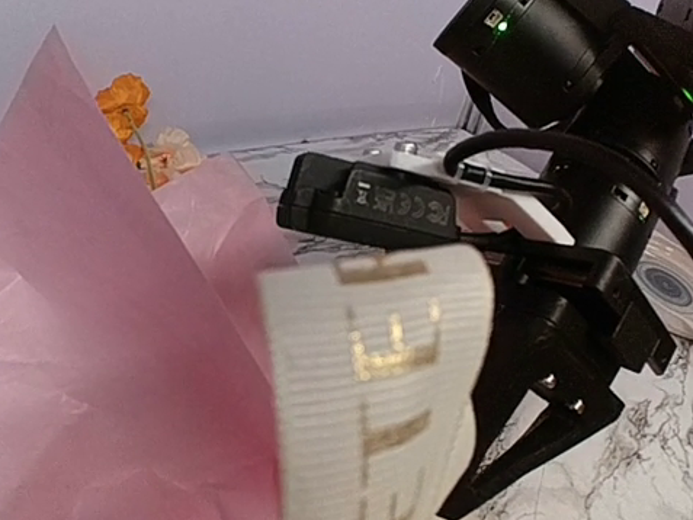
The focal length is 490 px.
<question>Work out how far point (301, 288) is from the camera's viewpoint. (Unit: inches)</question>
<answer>~1.6 inches.</answer>
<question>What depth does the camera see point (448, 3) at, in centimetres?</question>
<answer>~66.3 centimetres.</answer>
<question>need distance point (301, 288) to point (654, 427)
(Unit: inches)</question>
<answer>~15.2 inches.</answer>
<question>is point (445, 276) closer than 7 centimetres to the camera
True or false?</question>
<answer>True.</answer>
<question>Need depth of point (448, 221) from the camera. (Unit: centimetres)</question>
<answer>~14.2 centimetres.</answer>
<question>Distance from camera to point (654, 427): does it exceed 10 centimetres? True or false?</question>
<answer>True.</answer>
